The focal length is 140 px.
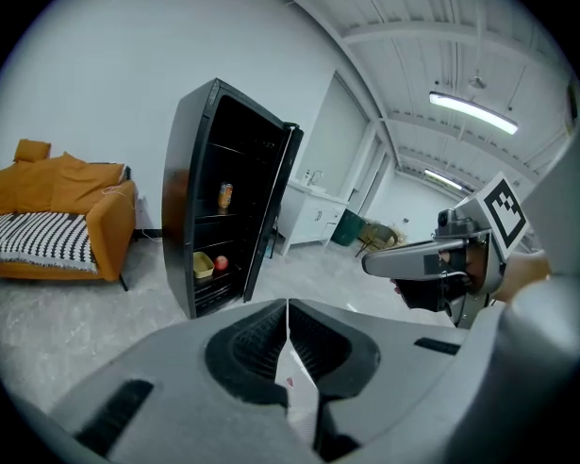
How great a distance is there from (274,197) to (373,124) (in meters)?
3.38

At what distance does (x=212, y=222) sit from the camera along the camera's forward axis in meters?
0.79

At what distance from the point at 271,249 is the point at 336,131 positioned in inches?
84.18

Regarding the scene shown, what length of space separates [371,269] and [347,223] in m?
2.59

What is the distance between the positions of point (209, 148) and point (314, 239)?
1.64 m

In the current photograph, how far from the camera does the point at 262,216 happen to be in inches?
26.67

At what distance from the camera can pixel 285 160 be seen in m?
0.58

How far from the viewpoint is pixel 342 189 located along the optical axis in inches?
120.08

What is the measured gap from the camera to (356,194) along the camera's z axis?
3.86 m

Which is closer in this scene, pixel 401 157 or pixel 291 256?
pixel 291 256

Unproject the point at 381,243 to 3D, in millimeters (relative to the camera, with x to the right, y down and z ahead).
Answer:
(1736, 226, 2453)

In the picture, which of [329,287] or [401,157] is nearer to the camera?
[329,287]

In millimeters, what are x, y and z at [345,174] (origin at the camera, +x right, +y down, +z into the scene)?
(1213, -1259, 2870)

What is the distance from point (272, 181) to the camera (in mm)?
618

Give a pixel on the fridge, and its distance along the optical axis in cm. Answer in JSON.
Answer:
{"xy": [221, 189], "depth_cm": 64.1}

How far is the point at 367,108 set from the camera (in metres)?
2.06

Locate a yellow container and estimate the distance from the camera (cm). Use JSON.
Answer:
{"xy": [203, 266], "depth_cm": 69.8}

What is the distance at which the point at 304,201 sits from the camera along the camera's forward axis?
140.6 cm

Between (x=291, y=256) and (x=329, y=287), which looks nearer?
(x=329, y=287)
